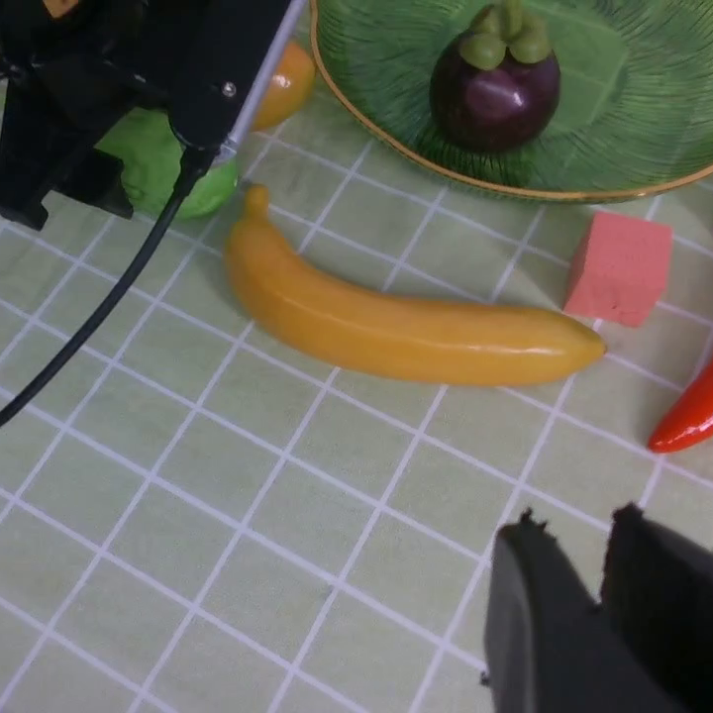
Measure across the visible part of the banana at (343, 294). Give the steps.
Actual size ≈ 16.1 cm
Endpoints: (226, 245), (546, 381)
Size in pixels = √((546 - 226)² + (381 - 245)²) = 348 px
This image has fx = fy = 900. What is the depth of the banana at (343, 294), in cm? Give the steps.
Distance = focal length · actual size / size in pixels = 900 · 16.1 / 348 = 41.6 cm
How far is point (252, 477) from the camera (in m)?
0.41
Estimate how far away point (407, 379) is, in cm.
41.6
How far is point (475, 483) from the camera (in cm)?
40.1
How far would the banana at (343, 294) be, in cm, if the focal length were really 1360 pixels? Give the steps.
Distance = focal length · actual size / size in pixels = 1360 · 16.1 / 348 = 62.9 cm
